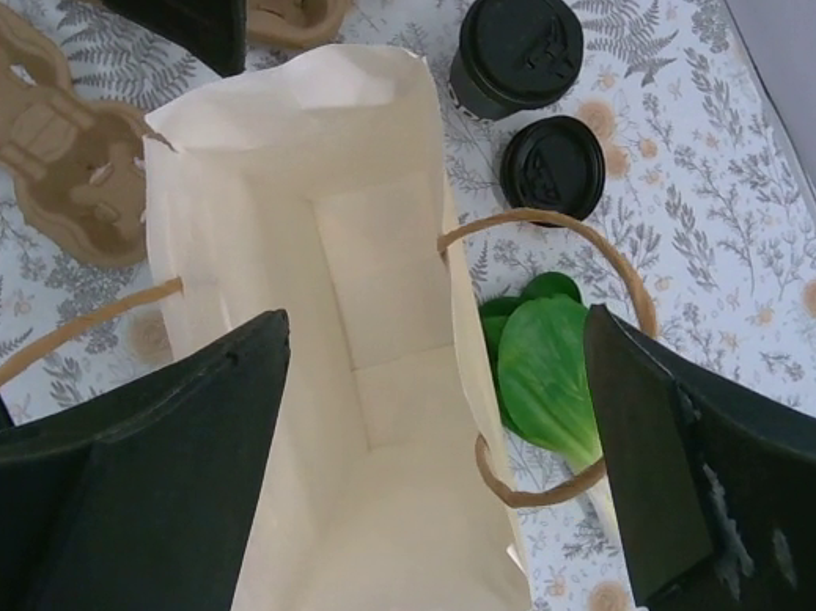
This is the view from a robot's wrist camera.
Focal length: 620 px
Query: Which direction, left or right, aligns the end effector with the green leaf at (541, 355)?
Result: right
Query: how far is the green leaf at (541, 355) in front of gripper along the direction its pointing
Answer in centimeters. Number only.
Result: 15.4
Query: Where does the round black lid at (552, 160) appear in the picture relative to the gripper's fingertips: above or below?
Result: above
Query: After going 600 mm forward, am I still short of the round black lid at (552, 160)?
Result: nope
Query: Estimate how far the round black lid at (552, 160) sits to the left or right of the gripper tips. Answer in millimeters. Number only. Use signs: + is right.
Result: +93
